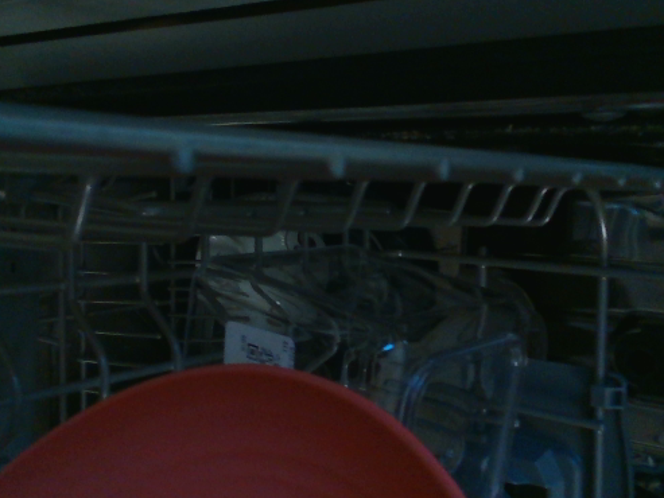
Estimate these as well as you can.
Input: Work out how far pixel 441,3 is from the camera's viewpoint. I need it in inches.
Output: Looks like 14.2 inches.
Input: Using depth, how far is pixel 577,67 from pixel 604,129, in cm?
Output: My estimate is 3.7 centimeters.
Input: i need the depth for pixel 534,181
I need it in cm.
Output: Somewhere near 18.3 centimeters.
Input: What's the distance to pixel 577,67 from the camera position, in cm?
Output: 33.8 centimeters, roughly.
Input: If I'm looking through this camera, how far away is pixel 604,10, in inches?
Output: Close to 13.0 inches.
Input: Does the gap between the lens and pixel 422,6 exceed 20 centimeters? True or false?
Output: True.
